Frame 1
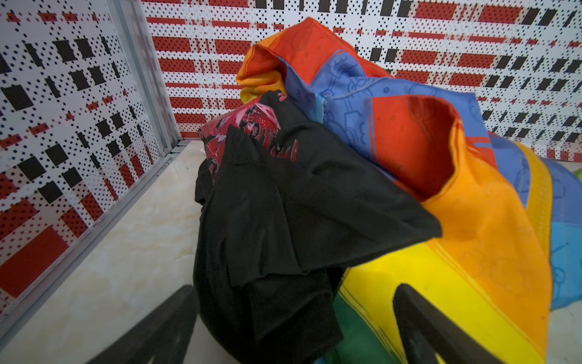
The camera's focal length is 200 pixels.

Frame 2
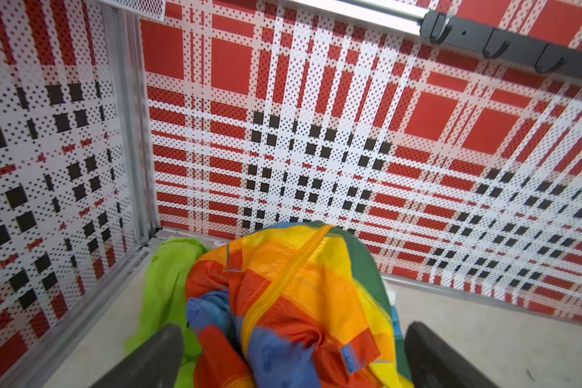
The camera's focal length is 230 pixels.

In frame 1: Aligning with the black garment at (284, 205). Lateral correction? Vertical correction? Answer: 0.6 cm to the left and 0.1 cm up, roughly.
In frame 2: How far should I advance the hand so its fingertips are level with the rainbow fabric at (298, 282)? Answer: Estimated 14.6 cm.
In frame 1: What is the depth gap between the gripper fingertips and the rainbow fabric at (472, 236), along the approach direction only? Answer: 2.6 cm or so.
